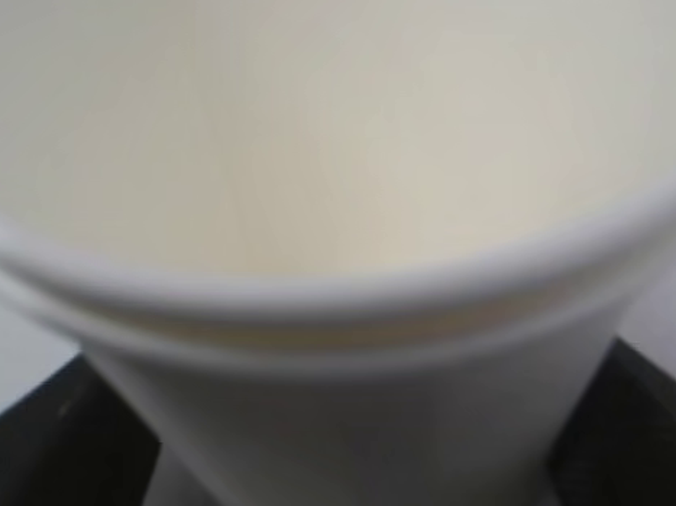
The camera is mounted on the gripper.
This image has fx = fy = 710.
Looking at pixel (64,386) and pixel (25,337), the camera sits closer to pixel (64,386).
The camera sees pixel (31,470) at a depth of 0.076 m.
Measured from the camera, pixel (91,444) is 0.089 m away.
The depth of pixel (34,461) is 0.077 m.
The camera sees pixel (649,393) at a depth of 0.083 m.
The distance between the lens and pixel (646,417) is 0.083 m.
